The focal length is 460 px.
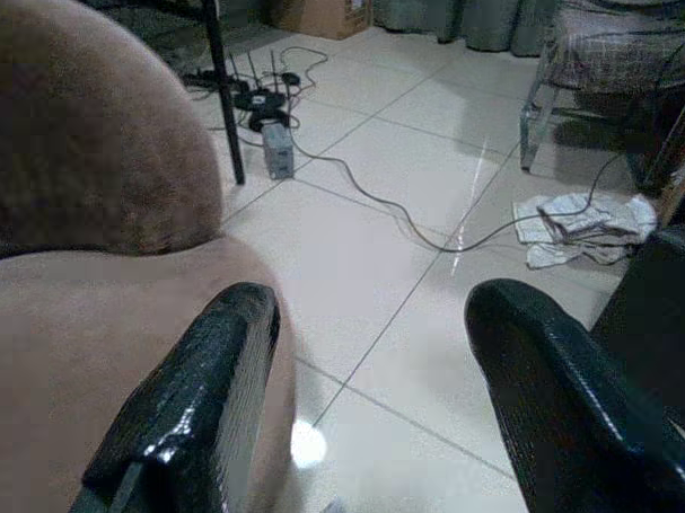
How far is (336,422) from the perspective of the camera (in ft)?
2.836

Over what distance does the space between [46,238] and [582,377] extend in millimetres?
718

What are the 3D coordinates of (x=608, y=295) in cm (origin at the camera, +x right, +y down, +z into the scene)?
(63.2, 9.4, 109.2)

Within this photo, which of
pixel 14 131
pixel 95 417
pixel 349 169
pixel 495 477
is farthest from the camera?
pixel 349 169

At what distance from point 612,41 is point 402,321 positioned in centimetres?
90.6

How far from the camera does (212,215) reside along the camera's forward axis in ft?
2.153

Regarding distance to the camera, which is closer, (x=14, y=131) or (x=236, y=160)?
(x=14, y=131)

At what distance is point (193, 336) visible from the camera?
74 millimetres

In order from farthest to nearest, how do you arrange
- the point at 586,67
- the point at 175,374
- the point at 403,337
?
the point at 586,67
the point at 403,337
the point at 175,374

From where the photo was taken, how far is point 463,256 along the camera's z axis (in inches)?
46.60

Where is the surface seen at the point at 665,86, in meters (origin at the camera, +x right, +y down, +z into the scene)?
(0.834, -0.441, 1.193)

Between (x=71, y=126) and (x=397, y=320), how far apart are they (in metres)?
0.723

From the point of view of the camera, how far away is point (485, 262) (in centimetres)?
117.0

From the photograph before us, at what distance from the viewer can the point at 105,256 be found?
0.631 m

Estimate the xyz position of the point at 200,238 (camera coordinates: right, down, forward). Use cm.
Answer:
(-20.3, -2.6, 65.4)

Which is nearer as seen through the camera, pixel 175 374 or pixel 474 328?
pixel 175 374

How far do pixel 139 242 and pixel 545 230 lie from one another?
101.9 cm

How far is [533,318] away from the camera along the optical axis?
0.255ft

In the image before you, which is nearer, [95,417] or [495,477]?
[95,417]

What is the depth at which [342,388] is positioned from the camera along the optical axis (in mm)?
912

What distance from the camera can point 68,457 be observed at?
15.92 inches

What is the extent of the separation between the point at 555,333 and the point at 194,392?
0.055 metres

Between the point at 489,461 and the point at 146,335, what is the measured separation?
623 mm
